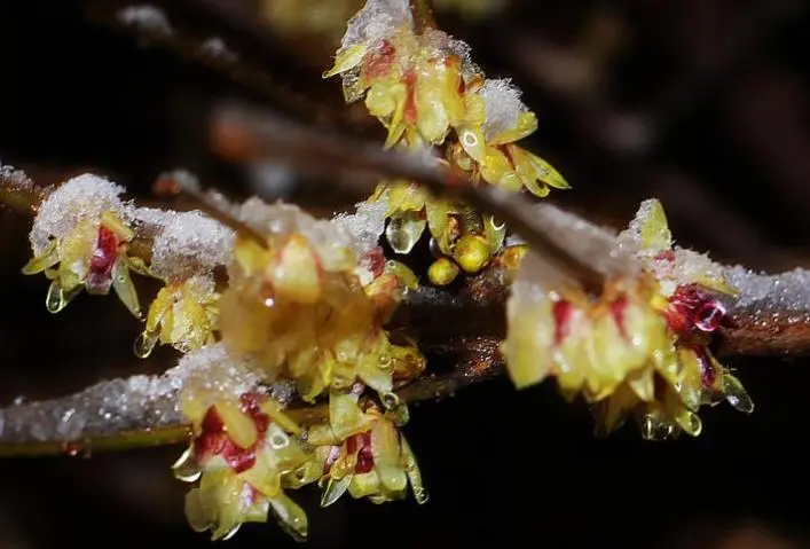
Q: What's the dark brown branch at (384, 165)'s width? (in centimetres)
A: 0.3 centimeters
Q: Can I get the width of the frozen flower at (626, 338)?
A) 3.4 centimeters
B) 7.0 centimeters
C) 1.7 centimeters
D) 14.3 centimeters
A: C
Q: Estimate how far from the lens the frozen flower at (626, 338) is.
A) 29.5 centimeters
B) 18.1 centimeters
C) 48.1 centimeters
D) 11.1 centimeters
A: D
Q: What distance is there between the dark brown branch at (384, 165) and the frozen flower at (626, 338)? (in centimetres)
A: 2.5 centimeters
Q: What's the distance to the dark brown branch at (384, 165) from the camera position?
A) 4.9 centimeters
B) 37.1 centimeters
C) 18.9 centimeters
D) 9.7 centimeters
A: D
